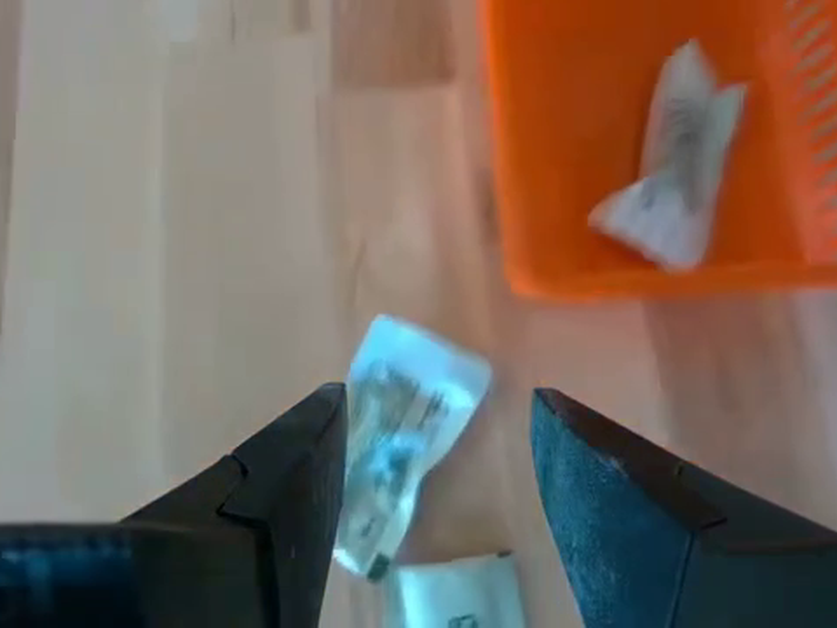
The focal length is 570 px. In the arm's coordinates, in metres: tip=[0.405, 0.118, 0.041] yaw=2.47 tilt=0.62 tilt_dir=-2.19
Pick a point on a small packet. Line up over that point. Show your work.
Small packet: at (654, 217)
Where the gripper would land: (441, 433)
Error right in the picture: about 0.057 m
Error up in the picture: about 0.055 m
Picture right, in the arm's axes = (cos(yaw), sin(yaw)) = (cos(2.47), sin(2.47)) = (-0.783, 0.622)
Picture up, in the arm's axes = (-sin(yaw), cos(yaw)) = (-0.622, -0.783)
Move = error right * picture right + error up * picture up = 0.057 * (-0.783, 0.622) + 0.055 * (-0.622, -0.783) = (-0.079, -0.008) m
Target = tip + move = (0.405, 0.118) + (-0.079, -0.008) = (0.326, 0.110) m
Distance to move = sqrt((-0.079)^2 + (-0.008)^2) = 0.079 m
Lined up to begin with (within 0.02 m)? 0.079 >= 0.02, so no
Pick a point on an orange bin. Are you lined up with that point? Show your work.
Orange bin: at (832, 218)
Where the gripper would land: (441, 433)
Error right in the picture: about 0.110 m
Error up in the picture: about 0.058 m
Picture right, in the arm's axes = (cos(yaw), sin(yaw)) = (cos(2.47), sin(2.47)) = (-0.783, 0.622)
Picture up, in the arm's axes = (-sin(yaw), cos(yaw)) = (-0.622, -0.783)
Move = error right * picture right + error up * picture up = 0.110 * (-0.783, 0.622) + 0.058 * (-0.622, -0.783) = (-0.122, 0.023) m
Target = tip + move = (0.405, 0.118) + (-0.122, 0.023) = (0.283, 0.141) m
Distance to move = sqrt((-0.122)^2 + 0.023^2) = 0.124 m
Lined up (within 0.02 m)? 0.124 >= 0.02, so no
